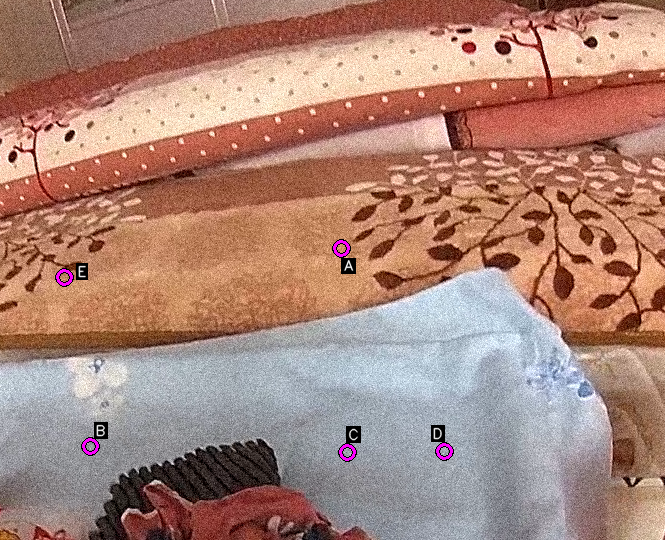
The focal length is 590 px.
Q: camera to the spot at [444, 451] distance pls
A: Around 11.0 inches
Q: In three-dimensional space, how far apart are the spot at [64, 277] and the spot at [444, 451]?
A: Around 16.1 inches
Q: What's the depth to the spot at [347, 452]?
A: Around 11.3 inches
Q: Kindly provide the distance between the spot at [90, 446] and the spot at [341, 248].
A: Around 10.0 inches
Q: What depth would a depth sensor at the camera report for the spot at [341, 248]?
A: Around 18.8 inches
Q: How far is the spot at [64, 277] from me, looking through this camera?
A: Around 20.7 inches
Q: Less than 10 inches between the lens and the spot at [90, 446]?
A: No
